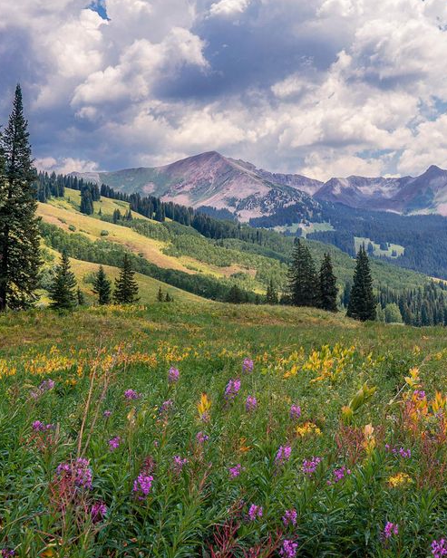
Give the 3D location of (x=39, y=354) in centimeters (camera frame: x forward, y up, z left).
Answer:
(1379, -231, 562)

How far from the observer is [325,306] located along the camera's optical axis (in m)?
72.0

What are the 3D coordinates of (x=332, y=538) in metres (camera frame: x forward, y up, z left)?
(2.93, -1.74, -0.74)

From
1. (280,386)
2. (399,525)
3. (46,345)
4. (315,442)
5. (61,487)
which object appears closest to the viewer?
(61,487)

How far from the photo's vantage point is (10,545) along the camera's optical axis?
241cm

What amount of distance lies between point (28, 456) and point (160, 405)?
65.9 inches

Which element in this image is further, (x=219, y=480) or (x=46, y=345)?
(x=46, y=345)

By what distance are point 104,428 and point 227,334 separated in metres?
17.1

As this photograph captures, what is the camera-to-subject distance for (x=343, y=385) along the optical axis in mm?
7742

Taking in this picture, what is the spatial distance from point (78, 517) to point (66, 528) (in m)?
0.10

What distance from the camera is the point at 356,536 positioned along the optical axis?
2996mm

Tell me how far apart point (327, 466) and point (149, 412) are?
1.78 meters

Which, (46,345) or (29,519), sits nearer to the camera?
(29,519)

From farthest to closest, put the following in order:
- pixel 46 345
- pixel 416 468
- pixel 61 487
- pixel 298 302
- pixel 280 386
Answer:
1. pixel 298 302
2. pixel 46 345
3. pixel 280 386
4. pixel 416 468
5. pixel 61 487

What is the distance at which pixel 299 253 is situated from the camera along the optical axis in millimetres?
73874

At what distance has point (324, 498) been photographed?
9.95ft

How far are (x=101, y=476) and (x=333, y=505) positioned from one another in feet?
5.29

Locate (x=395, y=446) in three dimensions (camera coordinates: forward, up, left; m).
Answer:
(4.01, -1.57, -1.63)

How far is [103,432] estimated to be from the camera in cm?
357

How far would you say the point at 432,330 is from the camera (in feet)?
74.4

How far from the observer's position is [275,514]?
2.90 metres

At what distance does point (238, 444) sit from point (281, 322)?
3112 centimetres
